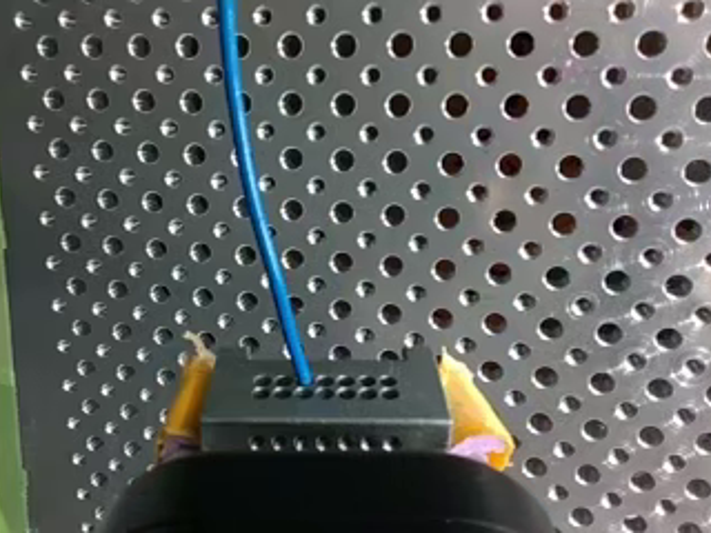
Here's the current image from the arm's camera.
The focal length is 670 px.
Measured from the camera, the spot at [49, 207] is 0.283 m away.
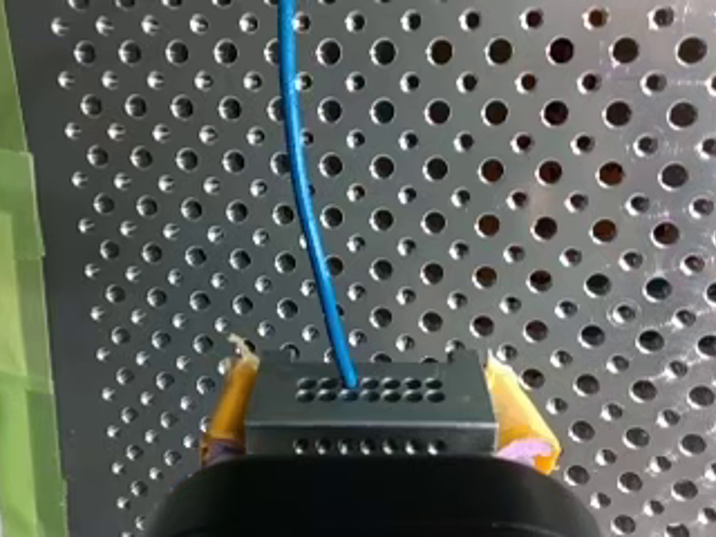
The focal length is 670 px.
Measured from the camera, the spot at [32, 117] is 0.283 m away.
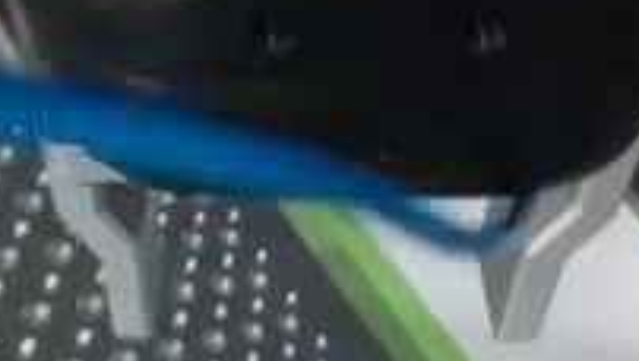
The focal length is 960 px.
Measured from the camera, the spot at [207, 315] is 0.307 m away.
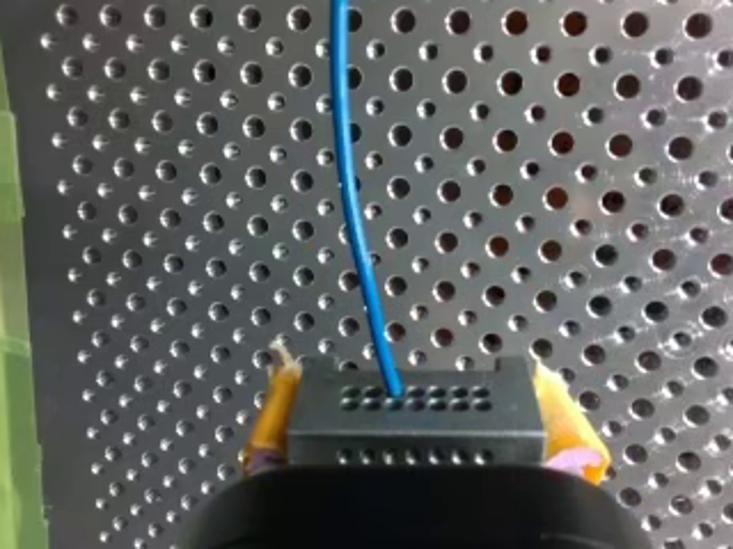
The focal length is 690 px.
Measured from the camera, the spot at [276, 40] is 0.269 m away.
